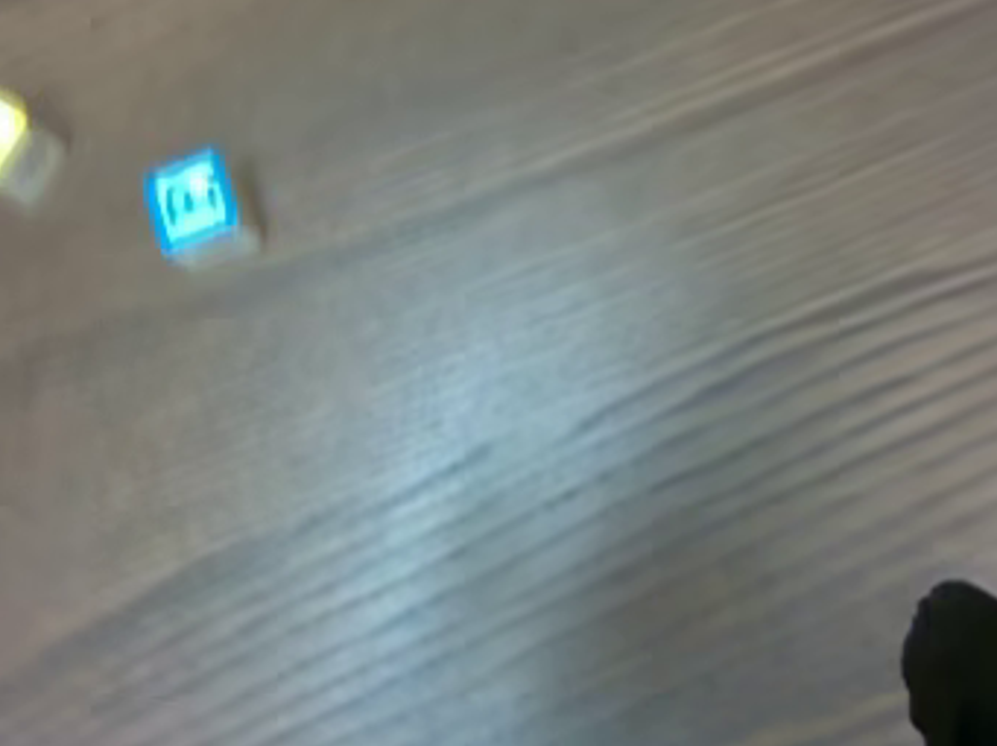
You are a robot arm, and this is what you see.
How wide is the blue-faced cube at <203, 226>, for grasping purposes?
[1] 31 mm
[2] 135 mm
[3] 15 mm
[4] 64 mm
[1] 31 mm
please estimate depth for the blue-faced cube at <203, 226>
[1] 2549 mm
[2] 340 mm
[3] 665 mm
[4] 1302 mm
[2] 340 mm
